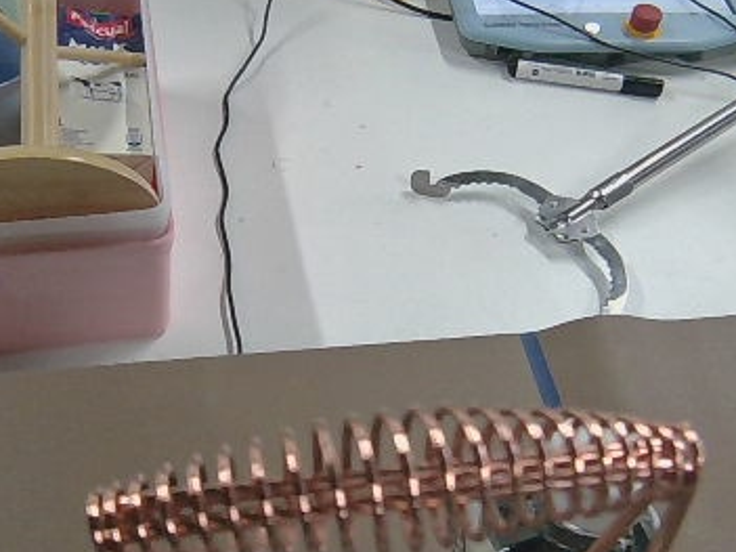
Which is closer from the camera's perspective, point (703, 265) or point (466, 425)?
point (466, 425)

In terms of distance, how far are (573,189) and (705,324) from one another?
0.262 metres

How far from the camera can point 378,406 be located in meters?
0.538

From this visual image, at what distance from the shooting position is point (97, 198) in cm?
59.2

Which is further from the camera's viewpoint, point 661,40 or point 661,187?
point 661,40

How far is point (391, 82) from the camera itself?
3.037 ft

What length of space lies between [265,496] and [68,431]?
1.351 ft

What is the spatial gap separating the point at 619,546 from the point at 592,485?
15.3 centimetres

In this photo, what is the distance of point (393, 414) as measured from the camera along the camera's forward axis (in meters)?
0.536

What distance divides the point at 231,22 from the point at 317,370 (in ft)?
1.746

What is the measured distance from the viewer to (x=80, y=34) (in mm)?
761

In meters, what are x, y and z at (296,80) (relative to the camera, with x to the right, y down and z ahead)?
(-0.067, -0.182, 0.917)

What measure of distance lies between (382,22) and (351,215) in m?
0.285

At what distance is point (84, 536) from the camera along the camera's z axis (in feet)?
1.540

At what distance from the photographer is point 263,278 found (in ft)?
2.434

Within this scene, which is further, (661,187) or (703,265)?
(661,187)

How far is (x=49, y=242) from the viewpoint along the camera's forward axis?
0.594 meters

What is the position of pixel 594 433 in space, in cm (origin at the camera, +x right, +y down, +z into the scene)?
(3.2, 2.3, 14.1)

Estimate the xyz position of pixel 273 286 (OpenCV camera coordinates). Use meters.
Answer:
(-0.072, 0.008, 0.736)

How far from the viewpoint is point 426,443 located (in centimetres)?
13.6

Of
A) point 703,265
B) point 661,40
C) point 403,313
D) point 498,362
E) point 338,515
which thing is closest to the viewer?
point 338,515

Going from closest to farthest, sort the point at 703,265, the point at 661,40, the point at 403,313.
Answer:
the point at 403,313
the point at 703,265
the point at 661,40

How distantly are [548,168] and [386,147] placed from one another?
0.141 m
